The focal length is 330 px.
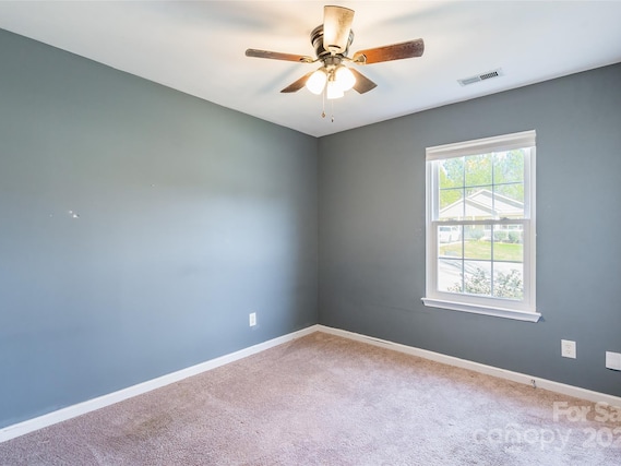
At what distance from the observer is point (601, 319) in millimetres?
2328

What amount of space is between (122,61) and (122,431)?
2468mm

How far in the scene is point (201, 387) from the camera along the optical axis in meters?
2.65

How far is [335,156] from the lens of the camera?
3.97 m

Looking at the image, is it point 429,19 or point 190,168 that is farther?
point 190,168

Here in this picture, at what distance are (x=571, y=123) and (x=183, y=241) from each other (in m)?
3.20

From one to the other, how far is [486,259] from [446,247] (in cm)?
36

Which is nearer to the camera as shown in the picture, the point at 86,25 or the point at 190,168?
the point at 86,25

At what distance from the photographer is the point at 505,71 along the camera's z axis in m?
2.41

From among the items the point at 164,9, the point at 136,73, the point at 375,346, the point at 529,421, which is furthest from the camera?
the point at 375,346

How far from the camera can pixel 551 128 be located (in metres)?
2.52

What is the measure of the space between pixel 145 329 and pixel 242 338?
0.97 m

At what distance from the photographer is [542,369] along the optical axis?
2.56 meters

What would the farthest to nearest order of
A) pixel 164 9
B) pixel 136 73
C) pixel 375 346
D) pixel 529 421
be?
pixel 375 346, pixel 136 73, pixel 529 421, pixel 164 9

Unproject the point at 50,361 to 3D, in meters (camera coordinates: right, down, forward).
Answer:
(-1.67, 0.83, 2.16)

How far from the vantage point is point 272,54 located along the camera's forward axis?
1.79 m

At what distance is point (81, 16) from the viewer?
1.87m

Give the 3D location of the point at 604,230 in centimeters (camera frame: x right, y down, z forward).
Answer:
(210, -2, 232)

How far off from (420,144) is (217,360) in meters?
2.83

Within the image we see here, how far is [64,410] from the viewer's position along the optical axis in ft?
7.21

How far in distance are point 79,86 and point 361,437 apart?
294cm

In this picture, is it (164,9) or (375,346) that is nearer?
(164,9)

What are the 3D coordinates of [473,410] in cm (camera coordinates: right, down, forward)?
(112, 123, 225)
